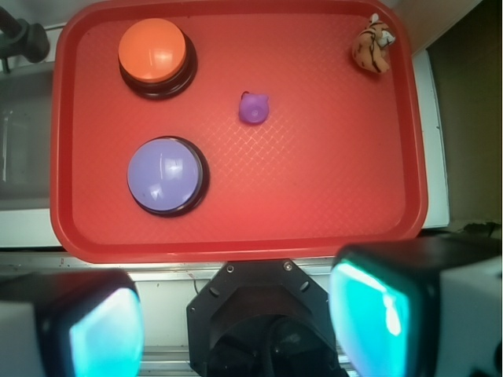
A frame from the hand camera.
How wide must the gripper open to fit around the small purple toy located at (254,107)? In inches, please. 1.2 inches
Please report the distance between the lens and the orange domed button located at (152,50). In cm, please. 25.6 centimetres
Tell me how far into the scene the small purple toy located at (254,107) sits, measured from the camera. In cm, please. 26.5 centimetres
